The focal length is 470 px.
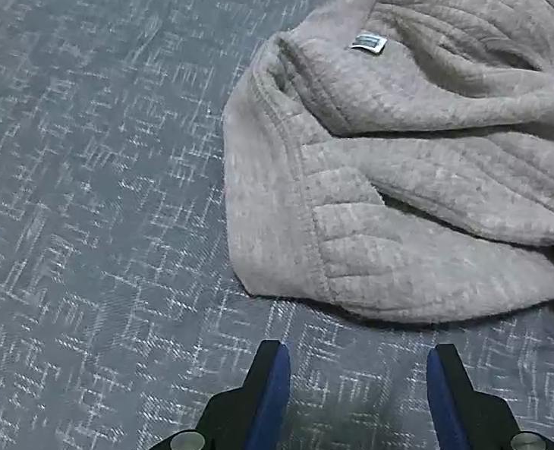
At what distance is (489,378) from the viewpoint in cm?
20.7

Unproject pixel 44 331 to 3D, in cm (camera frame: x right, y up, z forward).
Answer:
(-11.2, -4.9, 19.9)

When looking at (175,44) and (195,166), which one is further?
(175,44)

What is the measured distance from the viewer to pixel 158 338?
203 mm

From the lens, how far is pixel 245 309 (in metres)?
0.21

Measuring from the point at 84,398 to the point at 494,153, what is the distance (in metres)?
0.24

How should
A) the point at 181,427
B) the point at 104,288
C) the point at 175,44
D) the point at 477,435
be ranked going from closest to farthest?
the point at 477,435, the point at 181,427, the point at 104,288, the point at 175,44

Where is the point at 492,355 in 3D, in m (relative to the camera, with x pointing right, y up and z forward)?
(0.108, -0.068, 0.214)

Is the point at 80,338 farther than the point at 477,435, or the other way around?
the point at 80,338

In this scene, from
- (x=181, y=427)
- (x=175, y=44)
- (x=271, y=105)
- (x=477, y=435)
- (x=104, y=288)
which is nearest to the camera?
(x=477, y=435)

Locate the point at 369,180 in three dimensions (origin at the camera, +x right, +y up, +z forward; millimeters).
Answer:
(44, 21, 221)

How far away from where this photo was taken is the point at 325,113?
0.780ft

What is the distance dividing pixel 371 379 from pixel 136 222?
0.14m

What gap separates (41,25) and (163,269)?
8.46 inches

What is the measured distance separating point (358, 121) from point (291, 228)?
6.7 centimetres

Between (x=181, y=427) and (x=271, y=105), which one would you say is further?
(x=271, y=105)

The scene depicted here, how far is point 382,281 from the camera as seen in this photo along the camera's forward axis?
0.20 meters

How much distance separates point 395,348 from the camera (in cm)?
20.9

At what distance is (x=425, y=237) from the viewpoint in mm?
217

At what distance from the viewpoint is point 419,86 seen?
0.26 m

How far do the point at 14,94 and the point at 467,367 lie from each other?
310 mm

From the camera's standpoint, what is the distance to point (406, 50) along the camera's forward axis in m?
0.27

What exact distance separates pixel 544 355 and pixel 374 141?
0.489 feet
